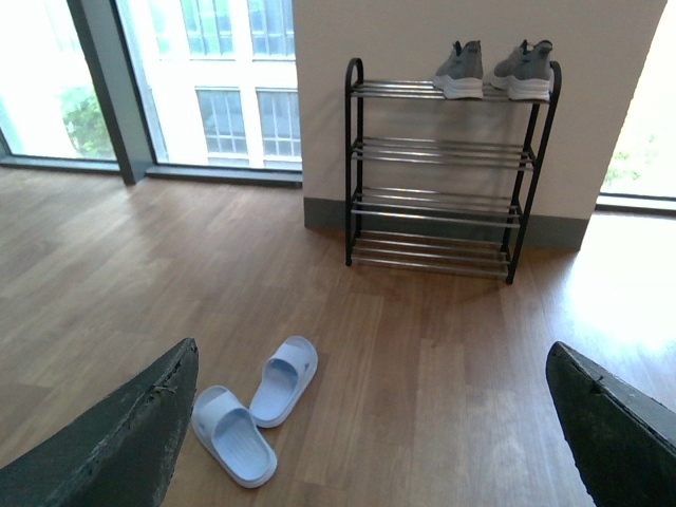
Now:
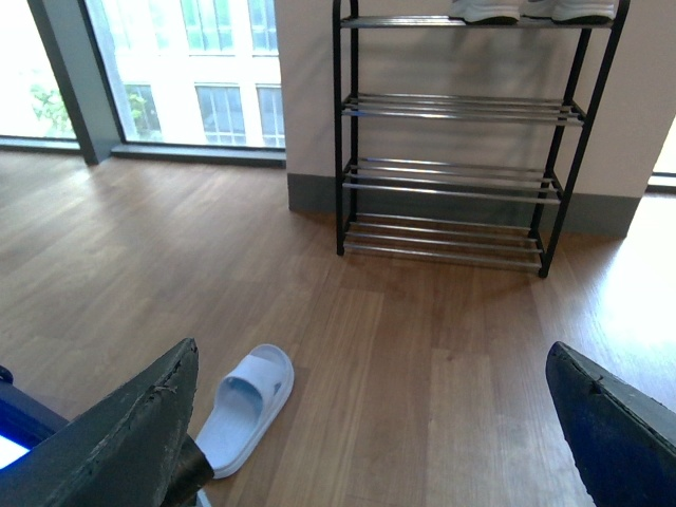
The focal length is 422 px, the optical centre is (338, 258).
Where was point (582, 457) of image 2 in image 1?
on the gripper
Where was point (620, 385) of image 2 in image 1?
on the gripper
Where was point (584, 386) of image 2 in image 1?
on the gripper
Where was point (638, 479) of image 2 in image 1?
on the gripper
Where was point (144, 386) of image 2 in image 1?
on the gripper
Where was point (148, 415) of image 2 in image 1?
on the gripper
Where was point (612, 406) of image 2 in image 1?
on the gripper
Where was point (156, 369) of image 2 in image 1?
on the gripper
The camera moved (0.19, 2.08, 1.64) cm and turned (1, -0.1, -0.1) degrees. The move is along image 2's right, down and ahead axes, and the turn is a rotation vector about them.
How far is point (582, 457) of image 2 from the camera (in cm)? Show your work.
Same point in image 1: it moves with the camera, so can't triangulate
Estimated depth ~ 8.6 cm
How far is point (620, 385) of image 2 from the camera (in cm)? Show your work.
Same point in image 1: it moves with the camera, so can't triangulate
Estimated depth ~ 8.2 cm
